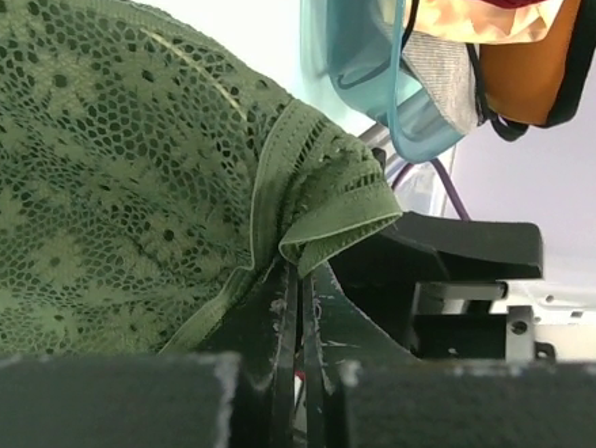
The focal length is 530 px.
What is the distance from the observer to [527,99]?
1.270ft

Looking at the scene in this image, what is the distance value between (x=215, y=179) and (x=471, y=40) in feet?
0.86

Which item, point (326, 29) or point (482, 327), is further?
point (326, 29)

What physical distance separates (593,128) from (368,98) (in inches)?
13.94

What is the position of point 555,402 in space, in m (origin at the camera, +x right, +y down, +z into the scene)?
(0.016, 0.011, 0.033)

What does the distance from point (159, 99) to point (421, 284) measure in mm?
123

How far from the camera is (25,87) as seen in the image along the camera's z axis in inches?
5.23

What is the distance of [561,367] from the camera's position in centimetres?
3.4

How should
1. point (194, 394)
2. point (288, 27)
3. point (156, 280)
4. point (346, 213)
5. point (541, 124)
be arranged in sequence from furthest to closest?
point (541, 124) → point (288, 27) → point (156, 280) → point (346, 213) → point (194, 394)

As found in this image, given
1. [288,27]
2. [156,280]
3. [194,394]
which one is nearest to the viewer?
[194,394]

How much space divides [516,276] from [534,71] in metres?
0.24

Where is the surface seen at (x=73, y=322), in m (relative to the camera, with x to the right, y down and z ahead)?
(-0.072, 0.031, 0.172)

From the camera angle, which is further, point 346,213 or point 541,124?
point 541,124

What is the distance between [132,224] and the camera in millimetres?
157

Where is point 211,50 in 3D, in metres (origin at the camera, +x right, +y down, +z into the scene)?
(-0.021, -0.042, 0.125)

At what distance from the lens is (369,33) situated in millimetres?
343

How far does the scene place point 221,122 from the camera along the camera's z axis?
0.411 ft

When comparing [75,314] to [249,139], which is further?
[75,314]

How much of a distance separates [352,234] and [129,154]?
0.220 feet

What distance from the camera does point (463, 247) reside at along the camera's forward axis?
19.5 centimetres

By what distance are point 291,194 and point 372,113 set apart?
0.26 metres

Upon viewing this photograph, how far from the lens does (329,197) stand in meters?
0.12

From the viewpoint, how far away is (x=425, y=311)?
8.44 inches
